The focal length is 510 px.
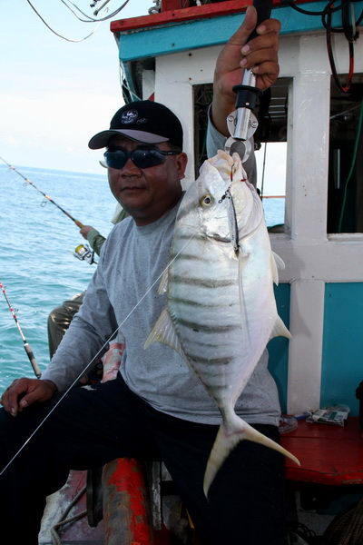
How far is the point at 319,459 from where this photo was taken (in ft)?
7.98

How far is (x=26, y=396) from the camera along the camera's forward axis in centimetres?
233

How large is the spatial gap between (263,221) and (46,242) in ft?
60.1

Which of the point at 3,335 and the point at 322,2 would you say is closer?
the point at 322,2

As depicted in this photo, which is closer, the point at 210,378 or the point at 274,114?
the point at 210,378

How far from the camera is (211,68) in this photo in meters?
2.90

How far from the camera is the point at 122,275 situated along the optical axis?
2.52 meters

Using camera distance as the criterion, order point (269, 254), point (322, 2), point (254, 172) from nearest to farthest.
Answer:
1. point (269, 254)
2. point (254, 172)
3. point (322, 2)

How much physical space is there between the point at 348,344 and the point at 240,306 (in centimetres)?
165

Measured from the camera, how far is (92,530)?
278cm

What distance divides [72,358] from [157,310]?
24.6 inches

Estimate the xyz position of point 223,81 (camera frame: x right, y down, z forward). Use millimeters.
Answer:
(167, -754, 2000)

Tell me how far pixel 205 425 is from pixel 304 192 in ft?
4.91

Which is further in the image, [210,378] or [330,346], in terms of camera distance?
[330,346]

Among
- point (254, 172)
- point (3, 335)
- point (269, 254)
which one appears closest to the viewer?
point (269, 254)

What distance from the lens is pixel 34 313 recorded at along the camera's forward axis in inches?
451

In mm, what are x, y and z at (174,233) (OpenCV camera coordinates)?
(-22, -127, 1667)

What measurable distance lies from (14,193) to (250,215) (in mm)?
41835

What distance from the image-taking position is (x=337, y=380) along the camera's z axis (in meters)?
3.01

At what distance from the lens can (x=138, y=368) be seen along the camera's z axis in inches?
94.0

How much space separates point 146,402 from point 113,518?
19.4 inches

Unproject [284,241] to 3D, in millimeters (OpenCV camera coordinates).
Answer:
(599, -182, 2947)

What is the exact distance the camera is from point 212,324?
1606mm
